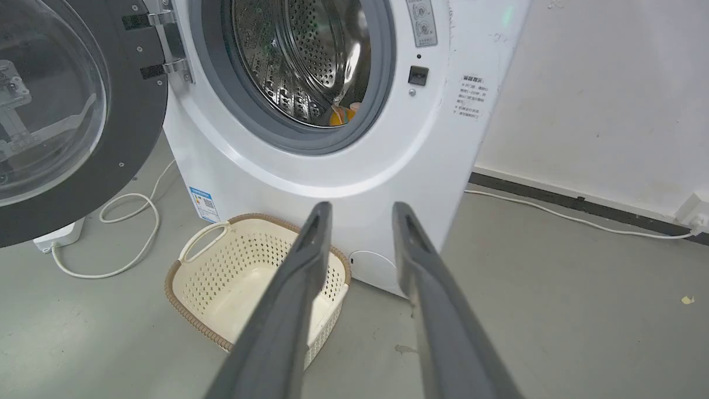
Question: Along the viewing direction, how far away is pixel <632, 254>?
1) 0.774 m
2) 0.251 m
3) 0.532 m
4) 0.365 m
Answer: 1

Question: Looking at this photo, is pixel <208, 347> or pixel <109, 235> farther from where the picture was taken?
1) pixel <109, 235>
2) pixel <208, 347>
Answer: 1

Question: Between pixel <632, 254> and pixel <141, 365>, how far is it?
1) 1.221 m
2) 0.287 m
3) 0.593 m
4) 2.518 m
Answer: 1

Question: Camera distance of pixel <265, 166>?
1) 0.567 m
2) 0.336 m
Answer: 1

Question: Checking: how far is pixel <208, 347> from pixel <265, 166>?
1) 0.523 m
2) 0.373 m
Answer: 2

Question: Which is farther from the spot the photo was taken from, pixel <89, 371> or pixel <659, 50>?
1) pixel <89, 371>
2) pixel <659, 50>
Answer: 2

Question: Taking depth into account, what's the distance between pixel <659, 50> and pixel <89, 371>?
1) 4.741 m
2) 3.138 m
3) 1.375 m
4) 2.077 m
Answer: 3

